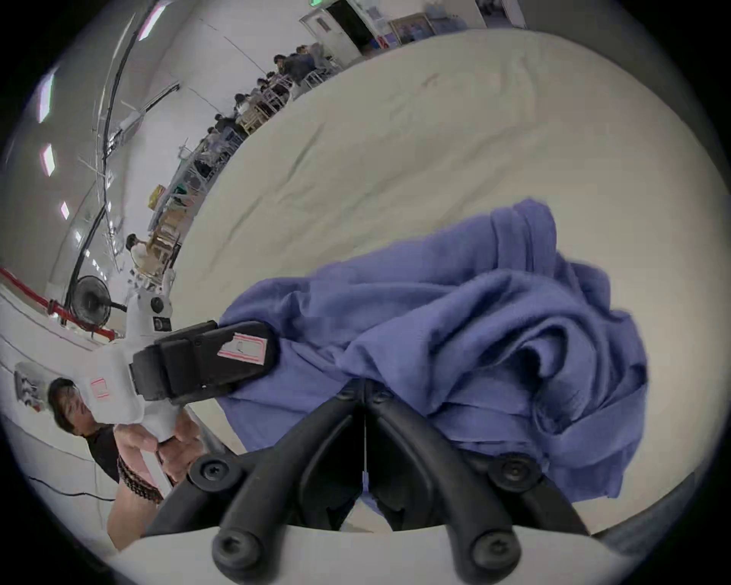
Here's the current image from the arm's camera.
How much is the distance from point [315, 144] to point [202, 256]?
[A] 28.7 cm
[B] 42.2 cm
Answer: B
Out of point [249, 225] and point [202, 256], which is closer in?
[A] point [202, 256]
[B] point [249, 225]
Answer: B
What is the depth value of point [197, 194]?
[A] 922.6 cm
[B] 574.6 cm
[C] 1481.5 cm
Answer: B
Which of point [367, 104] and point [281, 241] is at the front, depth-wise?
[A] point [367, 104]
[B] point [281, 241]
Answer: B
Estimate how far from the lens point [329, 142] is.
[A] 32.4 cm
[B] 61.4 cm
Answer: A
Report the depth value at point [315, 144].
[A] 57.2 cm
[B] 92.8 cm
[C] 35.2 cm
[D] 150.6 cm
Answer: C
Now find how far point [367, 104] is from point [329, 142].
[A] 7.4 cm
[B] 39.5 cm
[C] 22.6 cm
[D] 13.0 cm
Answer: D
